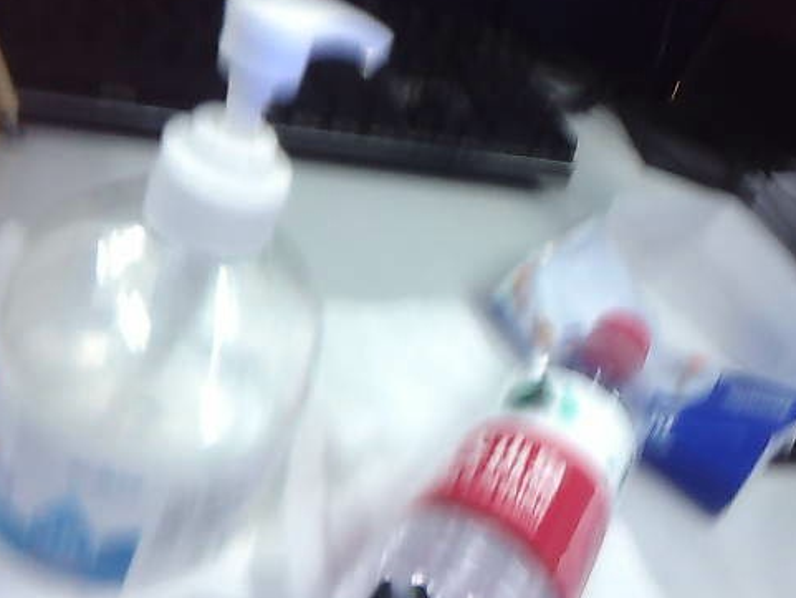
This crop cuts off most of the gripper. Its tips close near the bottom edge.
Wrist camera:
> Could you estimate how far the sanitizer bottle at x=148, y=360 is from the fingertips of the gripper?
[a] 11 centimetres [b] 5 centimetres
[a] 11 centimetres
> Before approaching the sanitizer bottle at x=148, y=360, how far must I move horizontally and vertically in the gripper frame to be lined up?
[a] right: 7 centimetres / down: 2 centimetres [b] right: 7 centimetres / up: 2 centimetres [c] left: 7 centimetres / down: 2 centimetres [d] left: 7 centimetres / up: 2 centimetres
[c] left: 7 centimetres / down: 2 centimetres
